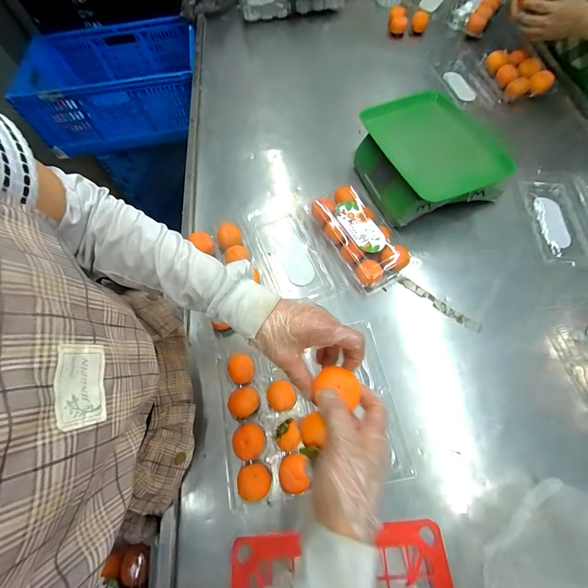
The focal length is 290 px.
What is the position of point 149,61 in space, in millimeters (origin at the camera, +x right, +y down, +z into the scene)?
(-585, -943, 1156)

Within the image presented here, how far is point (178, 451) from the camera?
38.9cm

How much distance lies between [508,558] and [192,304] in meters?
0.526

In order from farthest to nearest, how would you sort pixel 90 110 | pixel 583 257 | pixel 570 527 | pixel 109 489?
1. pixel 90 110
2. pixel 583 257
3. pixel 570 527
4. pixel 109 489

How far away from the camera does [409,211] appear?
60.9 cm

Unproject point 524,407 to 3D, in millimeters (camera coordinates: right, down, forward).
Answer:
(415, 205, 515)

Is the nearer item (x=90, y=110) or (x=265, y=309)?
(x=265, y=309)

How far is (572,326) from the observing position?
0.557 m

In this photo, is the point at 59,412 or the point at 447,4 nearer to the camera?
the point at 59,412

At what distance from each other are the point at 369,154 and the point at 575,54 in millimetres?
700

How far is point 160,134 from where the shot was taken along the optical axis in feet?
3.600

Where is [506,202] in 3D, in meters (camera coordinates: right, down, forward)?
(0.497, -0.214, 0.668)

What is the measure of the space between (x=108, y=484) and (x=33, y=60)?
4.968ft

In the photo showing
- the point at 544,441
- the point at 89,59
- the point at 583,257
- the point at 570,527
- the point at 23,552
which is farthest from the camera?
the point at 89,59

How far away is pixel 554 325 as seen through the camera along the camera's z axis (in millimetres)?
554

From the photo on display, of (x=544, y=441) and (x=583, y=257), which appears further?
(x=583, y=257)

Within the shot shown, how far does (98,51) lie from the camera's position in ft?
3.640

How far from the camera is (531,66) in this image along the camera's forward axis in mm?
812

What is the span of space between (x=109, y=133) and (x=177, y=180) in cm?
27.6

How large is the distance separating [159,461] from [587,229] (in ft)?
3.182

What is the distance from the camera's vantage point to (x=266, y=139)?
80.8 centimetres

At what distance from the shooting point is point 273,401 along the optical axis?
0.476 m

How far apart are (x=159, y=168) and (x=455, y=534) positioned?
57.15 inches
